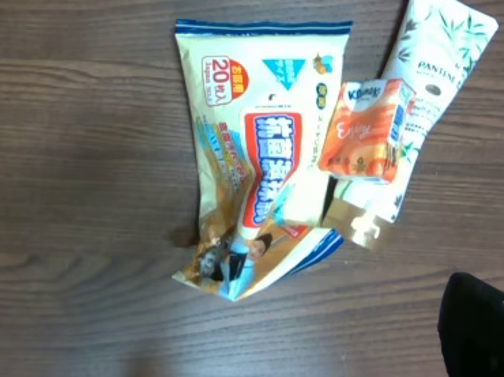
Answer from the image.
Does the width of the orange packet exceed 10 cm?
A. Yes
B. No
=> B
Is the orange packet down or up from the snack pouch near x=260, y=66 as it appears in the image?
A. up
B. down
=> B
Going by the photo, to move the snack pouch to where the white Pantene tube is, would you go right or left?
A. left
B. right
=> B
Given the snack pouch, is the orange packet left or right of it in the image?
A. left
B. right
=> B
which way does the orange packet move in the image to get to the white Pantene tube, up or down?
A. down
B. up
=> B
